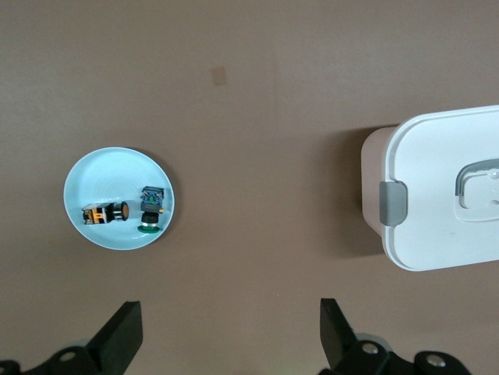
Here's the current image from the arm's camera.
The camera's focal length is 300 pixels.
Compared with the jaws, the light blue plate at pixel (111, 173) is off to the left.
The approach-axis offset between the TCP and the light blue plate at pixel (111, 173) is 36.6 cm.
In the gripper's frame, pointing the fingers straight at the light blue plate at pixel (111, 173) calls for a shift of 23.4 cm to the left and 6.0 cm up.
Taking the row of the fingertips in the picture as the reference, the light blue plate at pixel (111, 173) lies above it.
